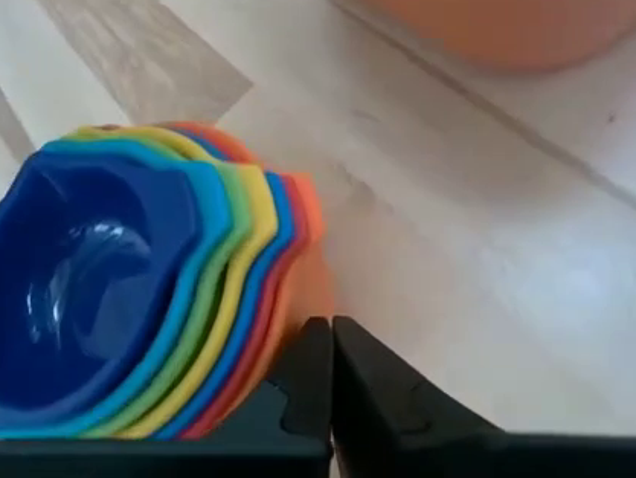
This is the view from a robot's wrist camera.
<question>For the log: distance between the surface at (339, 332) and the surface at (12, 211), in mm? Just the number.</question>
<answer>77</answer>
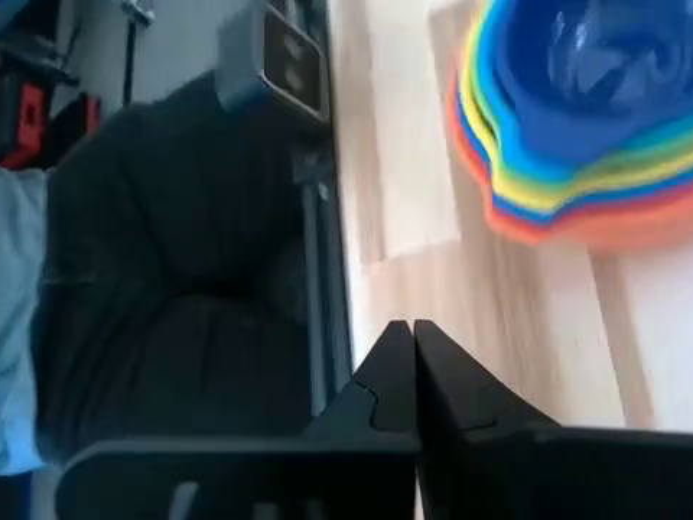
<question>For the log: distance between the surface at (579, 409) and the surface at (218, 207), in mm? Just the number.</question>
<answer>422</answer>
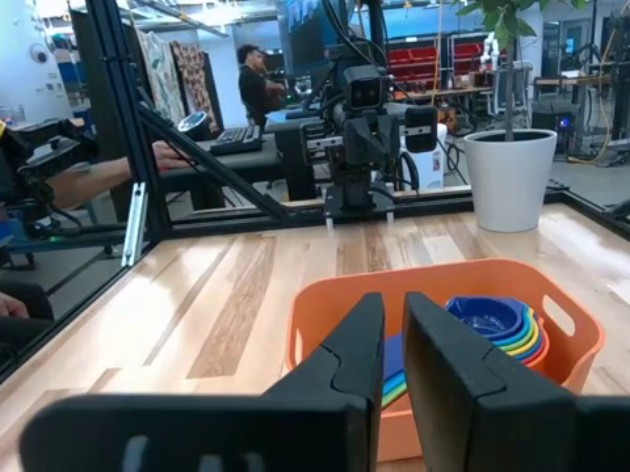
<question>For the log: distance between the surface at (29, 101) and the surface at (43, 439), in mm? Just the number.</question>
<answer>4199</answer>
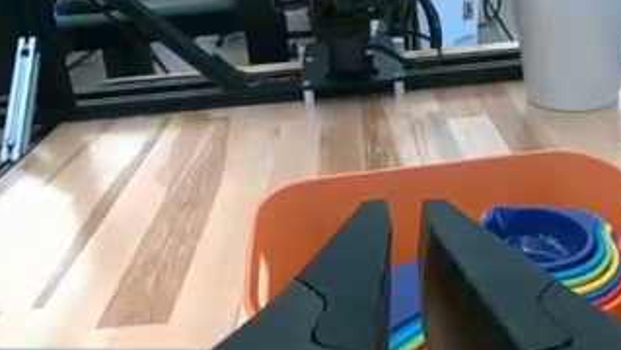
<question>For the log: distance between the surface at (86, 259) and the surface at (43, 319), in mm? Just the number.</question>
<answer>68</answer>
